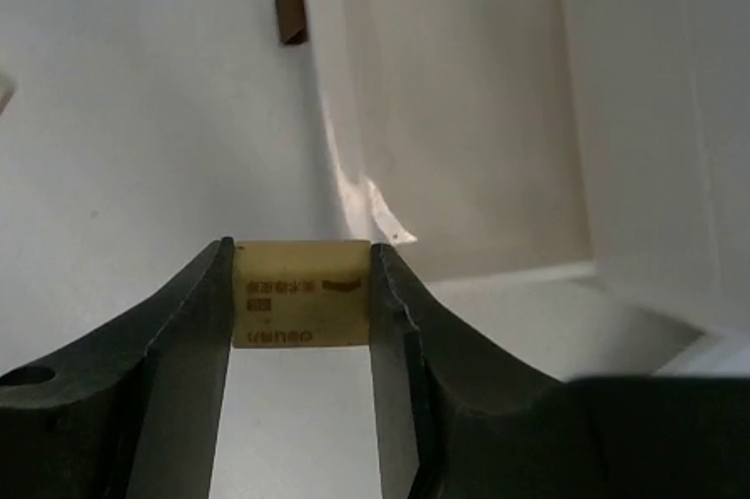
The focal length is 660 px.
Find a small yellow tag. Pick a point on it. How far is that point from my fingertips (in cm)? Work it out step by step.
Where the fingertips would meet: at (303, 258), depth ~ 14.9 cm
Small yellow tag: at (299, 291), depth ~ 13.6 cm
Forward = object depth - fingertip depth = 13.6 - 14.9 = -1.3 cm
Right of the fingertips ~ 0.0 cm
Down from the fingertips ~ 0.5 cm
Straight-line distance = sqrt(forward**2 + right**2 + down**2) = sqrt((-1.3)**2 + 0.0**2 + 0.5**2) = 1.4 cm
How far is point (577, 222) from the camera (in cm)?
32.7
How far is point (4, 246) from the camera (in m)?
0.311
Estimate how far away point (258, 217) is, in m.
0.319
